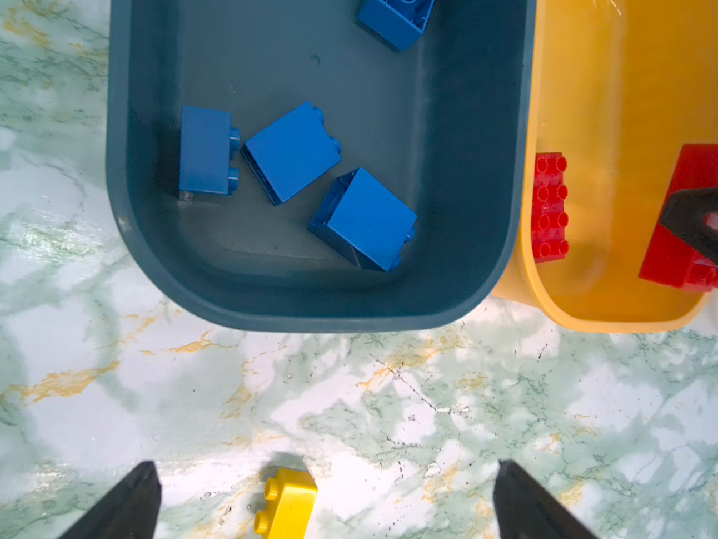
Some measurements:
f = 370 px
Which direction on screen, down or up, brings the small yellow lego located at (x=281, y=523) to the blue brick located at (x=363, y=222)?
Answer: Up
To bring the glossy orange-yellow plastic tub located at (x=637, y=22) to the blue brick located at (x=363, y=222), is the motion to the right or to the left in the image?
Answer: Left
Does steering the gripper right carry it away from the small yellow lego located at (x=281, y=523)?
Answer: Yep
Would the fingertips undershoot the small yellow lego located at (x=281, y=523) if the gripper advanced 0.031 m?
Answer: Yep
